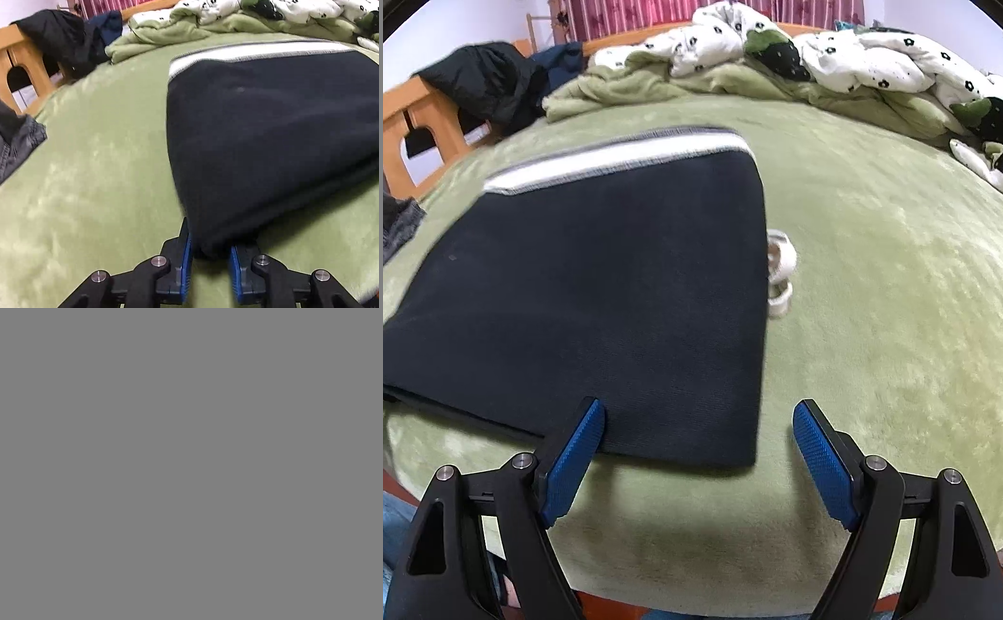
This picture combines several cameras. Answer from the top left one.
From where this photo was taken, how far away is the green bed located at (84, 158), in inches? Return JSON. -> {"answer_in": 9.0}
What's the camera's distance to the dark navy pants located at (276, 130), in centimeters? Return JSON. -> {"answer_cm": 12.1}
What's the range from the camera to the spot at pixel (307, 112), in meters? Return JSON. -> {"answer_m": 0.133}
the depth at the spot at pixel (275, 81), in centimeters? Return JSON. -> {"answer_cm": 19.7}
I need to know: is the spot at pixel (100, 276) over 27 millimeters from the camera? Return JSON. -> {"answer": true}
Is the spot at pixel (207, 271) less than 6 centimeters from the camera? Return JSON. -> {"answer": false}
